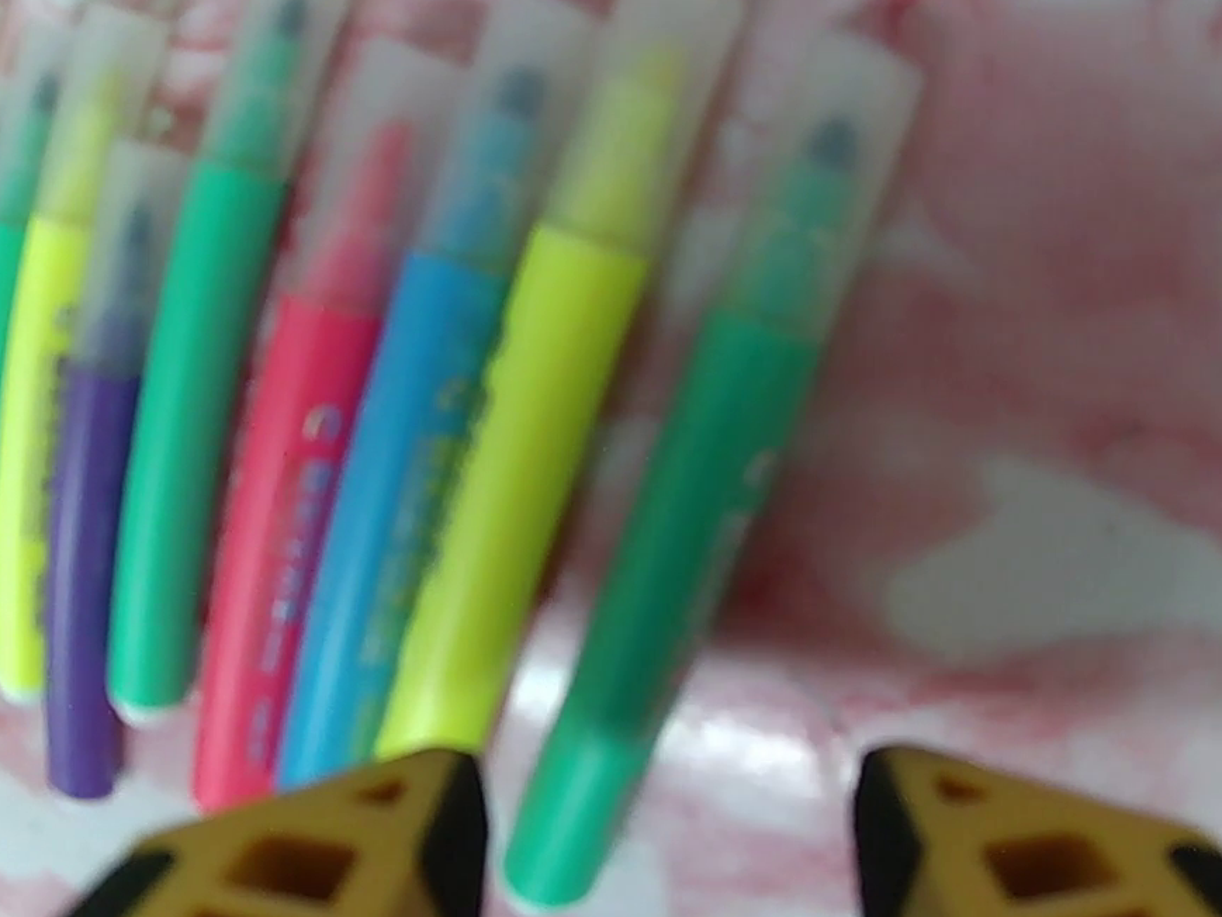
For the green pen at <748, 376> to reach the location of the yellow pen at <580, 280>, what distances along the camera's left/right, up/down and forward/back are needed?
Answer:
0.020 m to the left / 0.011 m up / 0.001 m forward
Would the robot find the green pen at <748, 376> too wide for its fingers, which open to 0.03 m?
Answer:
nope
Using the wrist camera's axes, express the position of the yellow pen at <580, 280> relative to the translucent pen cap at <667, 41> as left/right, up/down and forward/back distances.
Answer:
0.010 m to the left / 0.031 m down / 0.005 m back
